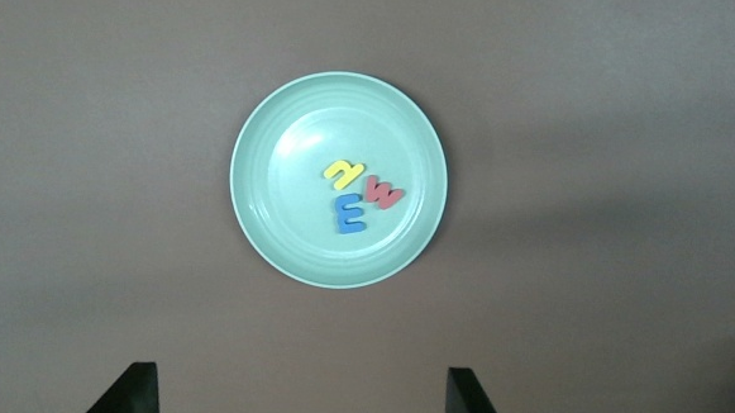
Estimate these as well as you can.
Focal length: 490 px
Please estimate how far the mint-green plate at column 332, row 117 lies ahead of the gripper tips along its pointing axis. 12.2 inches.
Where does the mint-green plate sit laterally compared with the fingertips? 0.3 inches right.
Vertical misalignment, gripper frame, to the mint-green plate: how much and which way? 4.7 inches up.
